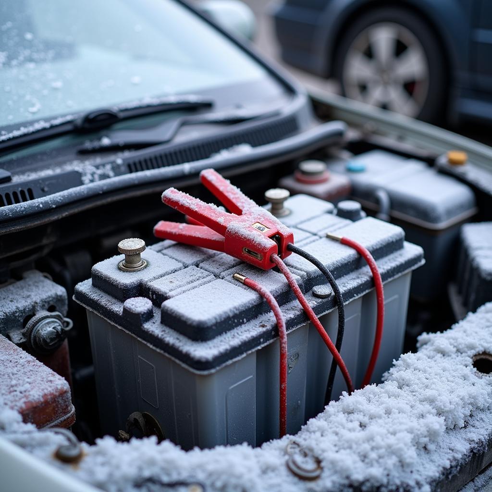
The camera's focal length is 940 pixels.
how far away is the rusty metal part at pixel (141, 427) from the camera in this shot
Tell me briefly.
Answer: Somewhere near 79.8 cm.
how far is the rusty metal part at pixel (141, 427) from the metal terminal bolt at pixel (131, 254) in real life
Tell me briefly.
Answer: That's roughly 14.8 cm.
How much distance lies between point (49, 106) and the car battery at pixel (234, 332), point to point? Tell me briefly.
Answer: Estimated: 37.1 cm.
